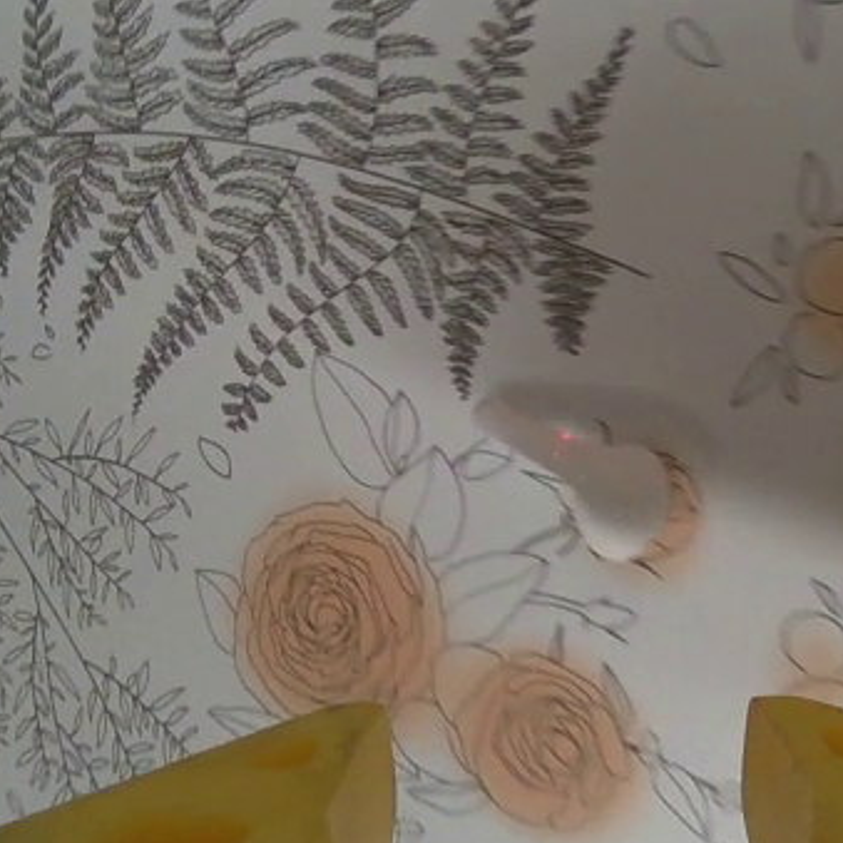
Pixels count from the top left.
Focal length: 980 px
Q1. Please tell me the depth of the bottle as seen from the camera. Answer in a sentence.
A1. No bottle in view, so I can't say.

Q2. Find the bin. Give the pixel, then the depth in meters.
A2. I don't see the bin anywhere in the frame.

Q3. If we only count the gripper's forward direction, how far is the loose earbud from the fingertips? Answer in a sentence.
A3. The loose earbud lies ahead of the gripper tips, along the gripper axis, by 0.057 m.

